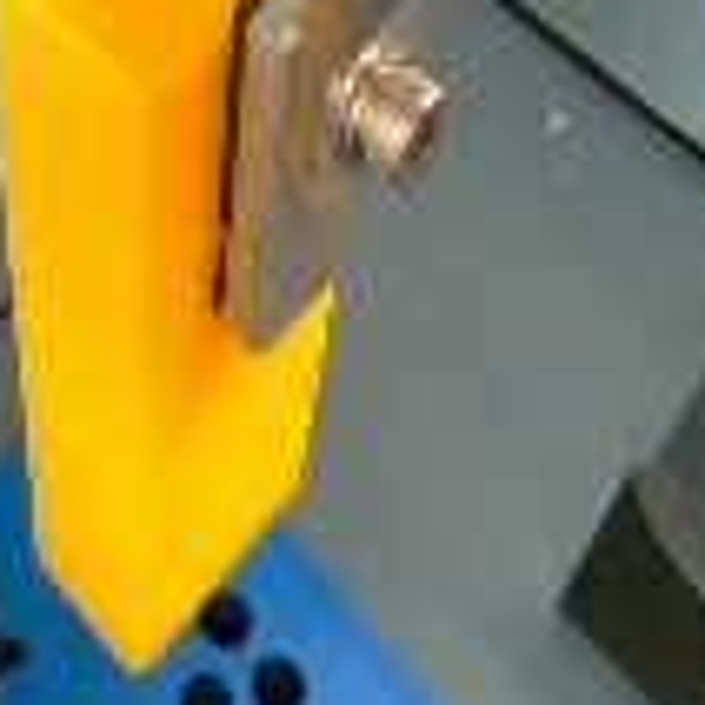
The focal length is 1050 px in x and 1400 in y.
Question: Which one is more in the foreground, point x=136, y=176 or point x=468, y=628?
(A) point x=468, y=628
(B) point x=136, y=176
Answer: B

Question: Depth reading at point x=249, y=169?
(A) 19.7 centimeters
(B) 12.6 centimeters
(C) 8.1 centimeters
Answer: B

Question: In this picture, how far from the camera is point x=595, y=382?
(A) 30.8 centimeters
(B) 52.5 centimeters
Answer: B

Question: Tell me the distance from the viewpoint to point x=635, y=342.
(A) 28.8 centimeters
(B) 101.4 centimeters
(C) 54.1 centimeters
Answer: C

Question: Work out how far point x=462, y=309 is from the camera's viewpoint.
(A) 53.2 centimeters
(B) 33.1 centimeters
Answer: A

